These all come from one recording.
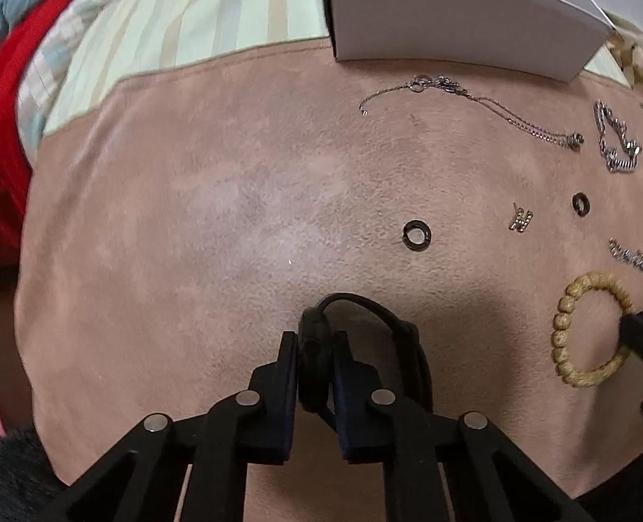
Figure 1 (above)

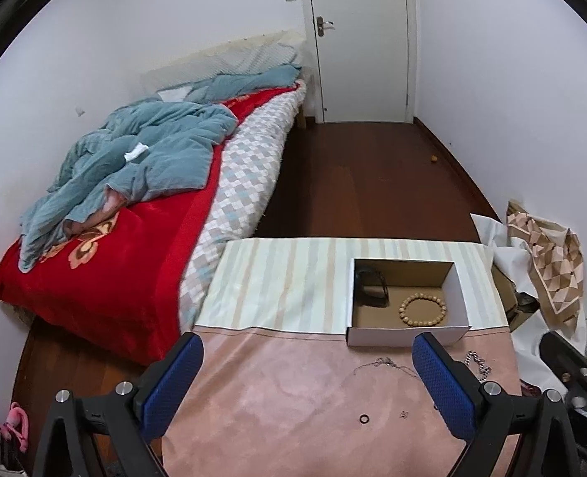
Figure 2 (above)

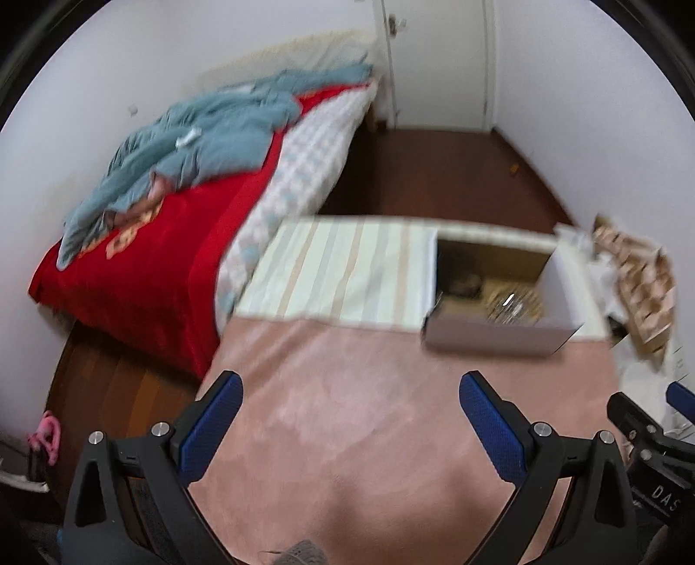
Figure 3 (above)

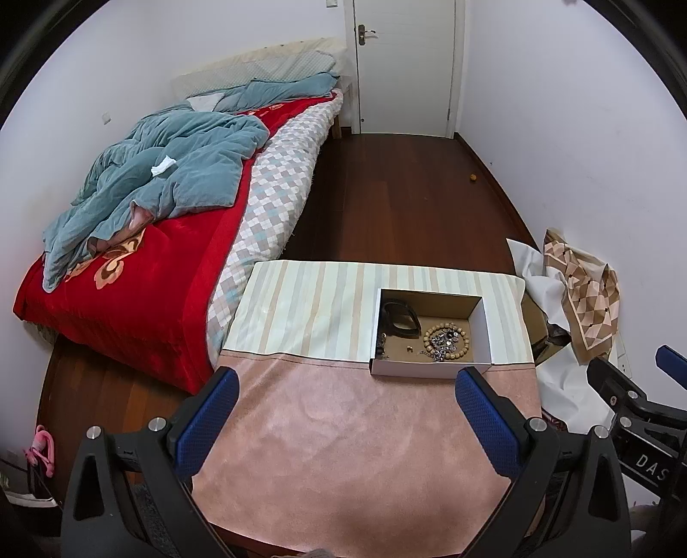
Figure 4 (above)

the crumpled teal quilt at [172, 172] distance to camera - 625 millimeters.
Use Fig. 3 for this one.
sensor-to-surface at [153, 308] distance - 406 millimeters.
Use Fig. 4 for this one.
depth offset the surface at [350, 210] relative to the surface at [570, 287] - 655 millimeters.
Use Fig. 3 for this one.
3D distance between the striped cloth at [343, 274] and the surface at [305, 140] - 534 millimeters.
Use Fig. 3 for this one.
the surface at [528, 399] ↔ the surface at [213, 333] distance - 450 millimeters.
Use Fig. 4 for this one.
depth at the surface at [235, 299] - 486 millimeters.
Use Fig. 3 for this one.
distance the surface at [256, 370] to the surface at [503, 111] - 2354 millimeters.
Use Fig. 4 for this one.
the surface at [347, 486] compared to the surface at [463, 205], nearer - The surface at [347, 486].
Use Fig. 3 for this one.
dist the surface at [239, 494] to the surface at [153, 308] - 371 millimeters.
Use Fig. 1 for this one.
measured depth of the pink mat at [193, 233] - 141 millimeters.
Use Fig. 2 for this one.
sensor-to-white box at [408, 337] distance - 312 millimeters.
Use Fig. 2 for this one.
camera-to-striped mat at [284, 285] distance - 459 millimeters.
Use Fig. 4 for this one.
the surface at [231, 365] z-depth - 418 millimeters.
